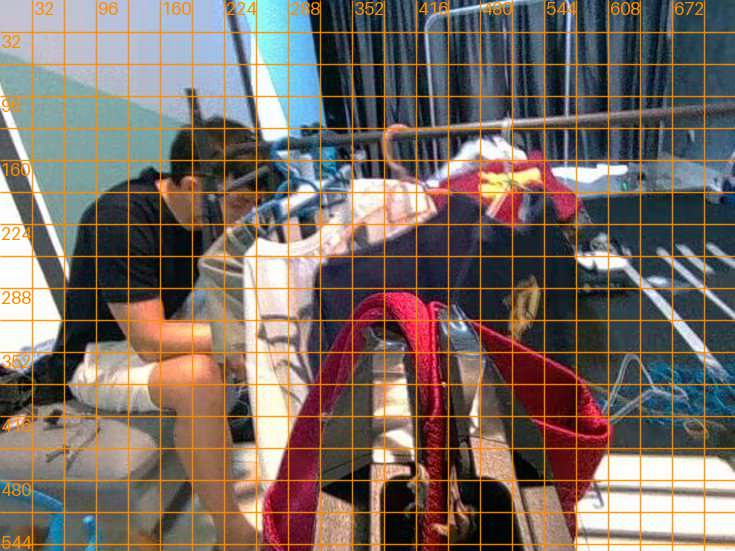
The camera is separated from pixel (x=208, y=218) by 0.717 metres.
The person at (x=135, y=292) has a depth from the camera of 0.923 metres.
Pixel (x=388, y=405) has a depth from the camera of 0.071 metres.
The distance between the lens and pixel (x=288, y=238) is 0.662 metres.
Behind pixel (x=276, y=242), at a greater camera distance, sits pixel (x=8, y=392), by 0.631 metres.
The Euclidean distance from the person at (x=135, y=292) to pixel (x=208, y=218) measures 0.317 metres.
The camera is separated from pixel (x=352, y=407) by 0.074 metres.
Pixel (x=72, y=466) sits 0.914 metres from the camera.
